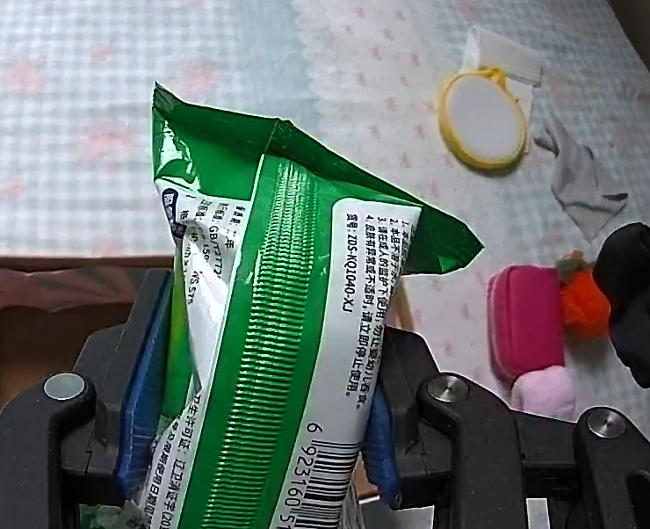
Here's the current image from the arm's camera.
1. Roughly how far is the spot at pixel x=110, y=145 from the spot at pixel x=200, y=25 in the actual scene? Give it in meters. No need to be exact.
0.16 m
2. I'd like the distance from the camera to the spot at pixel x=71, y=223. Give it in meters. No need to be exact.
0.41 m
3. Which is nearest the camera out of the spot at pixel x=110, y=145 and the spot at pixel x=636, y=13?
the spot at pixel x=110, y=145
